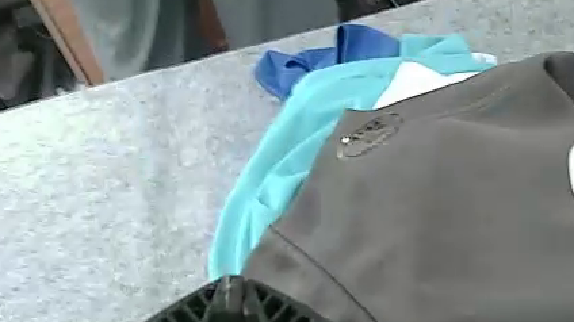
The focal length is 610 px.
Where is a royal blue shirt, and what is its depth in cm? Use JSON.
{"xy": [321, 53], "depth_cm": 45.5}
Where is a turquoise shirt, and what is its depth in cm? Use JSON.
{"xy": [280, 153], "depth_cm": 36.2}
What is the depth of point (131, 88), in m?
0.484
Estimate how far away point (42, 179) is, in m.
0.437
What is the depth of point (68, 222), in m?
0.402
